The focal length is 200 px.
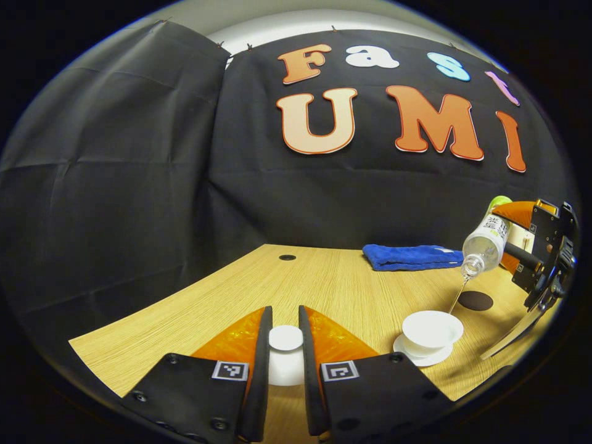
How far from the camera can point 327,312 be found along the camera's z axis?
12.45 inches

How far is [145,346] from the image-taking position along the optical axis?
0.148 metres

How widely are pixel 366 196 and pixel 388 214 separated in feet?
0.354

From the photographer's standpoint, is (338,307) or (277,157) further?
(277,157)

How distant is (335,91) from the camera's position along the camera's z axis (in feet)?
2.010

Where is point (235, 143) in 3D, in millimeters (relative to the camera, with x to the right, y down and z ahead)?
(-263, -401, 788)

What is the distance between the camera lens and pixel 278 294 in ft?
1.267

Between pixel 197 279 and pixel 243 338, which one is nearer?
pixel 243 338

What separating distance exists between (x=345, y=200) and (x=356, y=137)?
0.879 feet

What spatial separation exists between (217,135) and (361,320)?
94.5 centimetres

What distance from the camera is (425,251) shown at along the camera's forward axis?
54.5 centimetres

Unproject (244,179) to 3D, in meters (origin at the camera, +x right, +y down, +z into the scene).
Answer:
(-0.219, -0.206, 0.806)

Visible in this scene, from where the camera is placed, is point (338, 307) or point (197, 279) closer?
point (338, 307)

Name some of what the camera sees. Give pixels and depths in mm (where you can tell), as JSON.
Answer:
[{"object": "dark brown round coaster", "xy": [475, 300]}, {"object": "blue towel", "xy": [412, 256], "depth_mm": 515}, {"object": "pale wood-grain table", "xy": [332, 284], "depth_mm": 444}, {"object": "white teacup", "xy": [431, 328]}, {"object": "white lid", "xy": [285, 338], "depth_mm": 98}, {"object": "white saucer", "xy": [423, 356]}]

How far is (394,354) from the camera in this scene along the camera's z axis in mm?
65

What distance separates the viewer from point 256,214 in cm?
82.4

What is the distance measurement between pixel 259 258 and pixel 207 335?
1.402 ft

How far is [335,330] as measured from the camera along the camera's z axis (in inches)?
4.17
